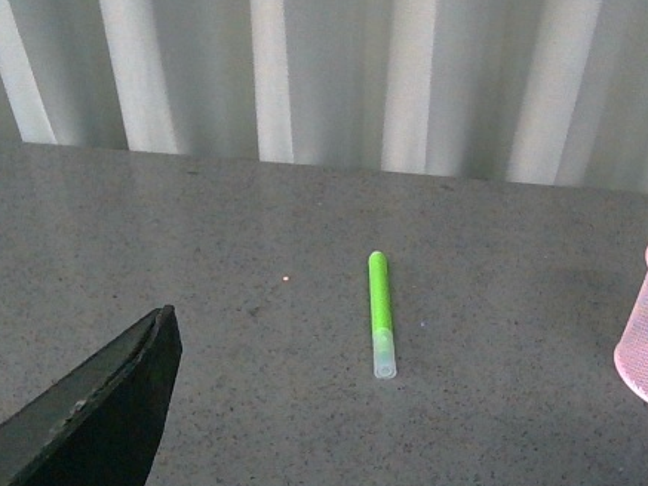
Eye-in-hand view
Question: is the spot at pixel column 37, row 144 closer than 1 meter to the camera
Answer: Yes

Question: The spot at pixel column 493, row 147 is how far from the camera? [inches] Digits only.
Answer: 26.6

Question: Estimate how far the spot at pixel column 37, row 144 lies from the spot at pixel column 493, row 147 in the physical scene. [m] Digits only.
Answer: 0.542

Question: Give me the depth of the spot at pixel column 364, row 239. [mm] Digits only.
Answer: 565

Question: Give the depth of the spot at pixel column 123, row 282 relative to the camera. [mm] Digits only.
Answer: 506

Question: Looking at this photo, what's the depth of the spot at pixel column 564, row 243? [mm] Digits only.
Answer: 565

